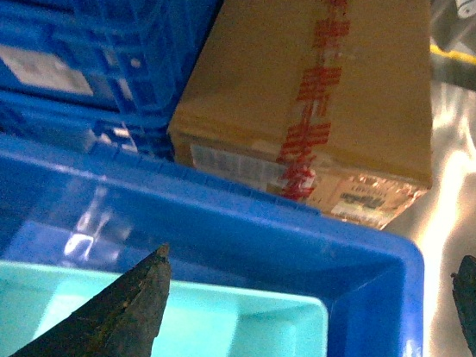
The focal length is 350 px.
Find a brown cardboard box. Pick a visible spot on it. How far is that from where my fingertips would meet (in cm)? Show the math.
Where the fingertips would meet: pixel (312, 261), depth ~ 10.1 cm
Brown cardboard box: pixel (324, 46), depth ~ 56.6 cm
Ahead = object depth - fingertip depth = 56.6 - 10.1 = 46.5 cm
Right of the fingertips ~ 6.2 cm
Down from the fingertips ~ -24.8 cm
Total distance = sqrt(ahead**2 + right**2 + down**2) = sqrt(46.5**2 + 6.2**2 + (-24.8)**2) = 53.1 cm
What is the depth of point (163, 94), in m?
0.451
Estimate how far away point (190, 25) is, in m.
0.478
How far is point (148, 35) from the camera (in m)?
0.365
